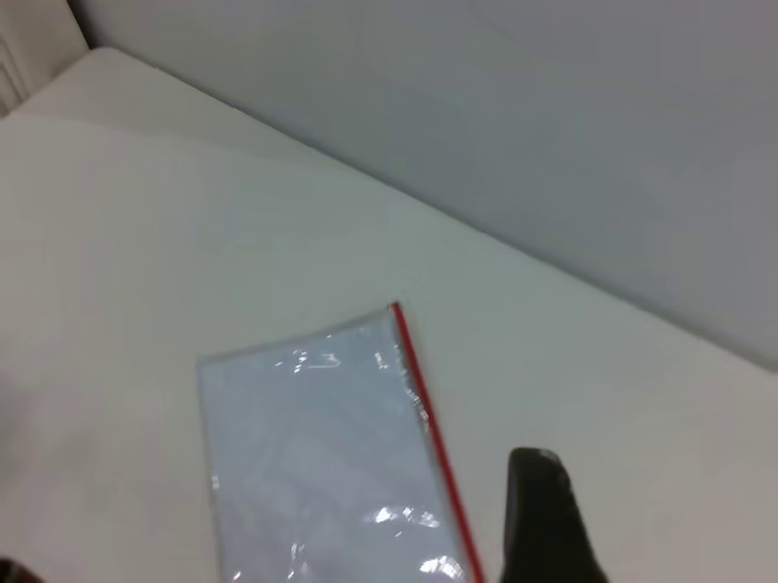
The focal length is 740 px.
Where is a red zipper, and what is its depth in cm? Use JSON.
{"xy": [434, 429], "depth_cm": 76.2}
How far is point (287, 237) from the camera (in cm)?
90.2
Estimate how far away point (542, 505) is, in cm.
10.3
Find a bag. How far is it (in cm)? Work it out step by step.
Location: (322, 460)
Endpoints: (215, 509), (443, 441)
Size in the image = √((443 − 215)² + (509 − 441)²) = 238 px
True size ≈ 23.5 cm
Distance from the camera = focal length × true size ÷ size in the image = 740 × 23.5 ÷ 238 = 73.1 cm
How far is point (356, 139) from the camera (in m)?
0.914
